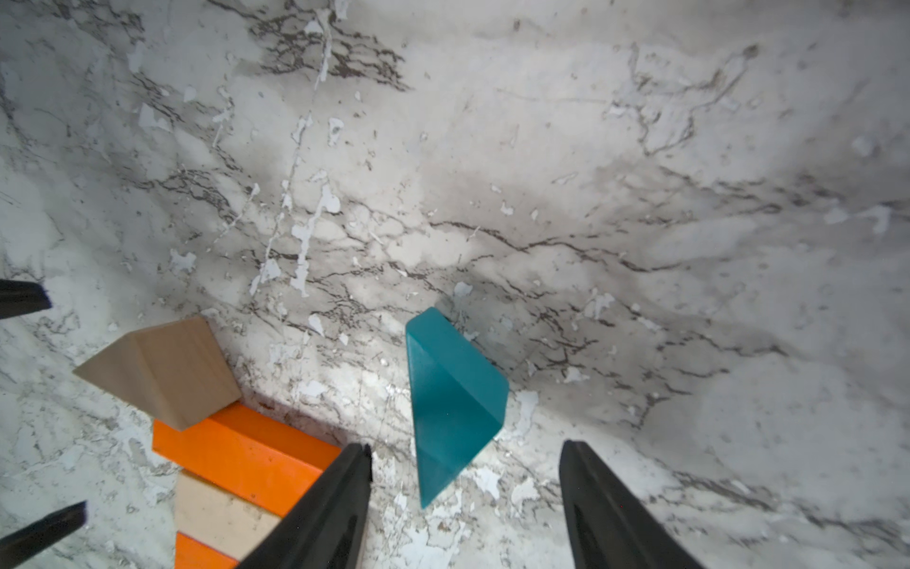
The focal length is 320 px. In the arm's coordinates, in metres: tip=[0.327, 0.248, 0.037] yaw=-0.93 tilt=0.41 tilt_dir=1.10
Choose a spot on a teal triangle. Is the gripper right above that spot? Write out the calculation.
Teal triangle: pixel (452, 398)
Spot straight below the gripper: (459, 464)
Error right in the image ≈ -0.001 m
Error up in the image ≈ 0.021 m
Image right, in the arm's axes = (cos(yaw), sin(yaw)) = (cos(-0.93), sin(-0.93)) = (0.598, -0.802)
Image up, in the arm's axes = (-sin(yaw), cos(yaw)) = (0.802, 0.598)
Move = error right · image right + error up · image up = -0.001 · (0.598, -0.802) + 0.021 · (0.802, 0.598) = (0.016, 0.013) m
Target = tip + move = (0.327, 0.248) + (0.016, 0.013) = (0.343, 0.261) m
Distance to move = √(0.016² + 0.013²) = 0.021 m
Lined up (within 0.02 m)? 0.021 ≥ 0.02, so no
